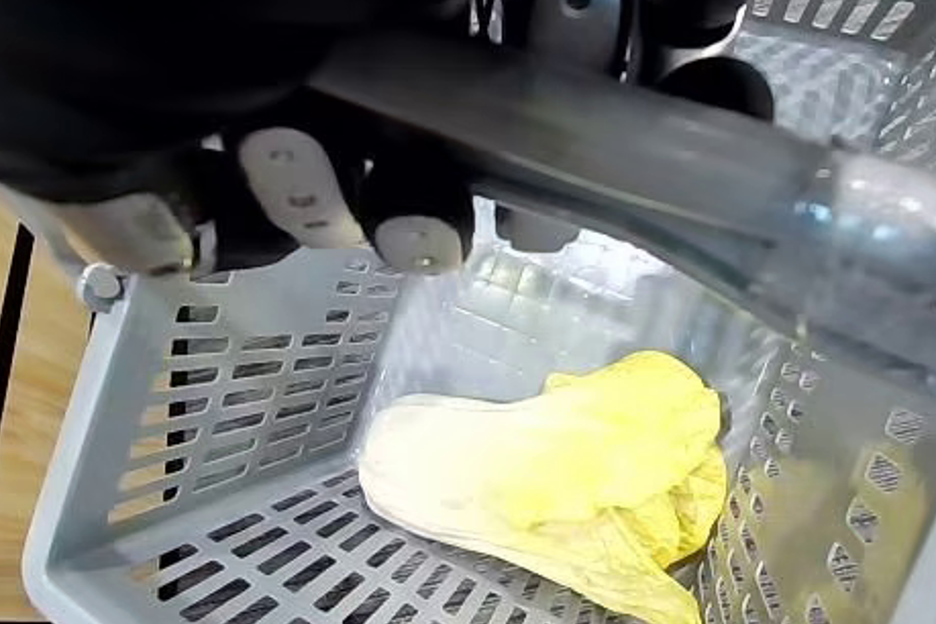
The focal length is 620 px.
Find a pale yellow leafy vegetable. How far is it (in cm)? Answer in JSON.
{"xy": [588, 484], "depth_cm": 31.5}
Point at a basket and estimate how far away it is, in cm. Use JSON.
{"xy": [211, 553], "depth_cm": 27.6}
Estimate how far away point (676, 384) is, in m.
0.32
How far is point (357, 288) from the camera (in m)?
0.34
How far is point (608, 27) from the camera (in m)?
0.07
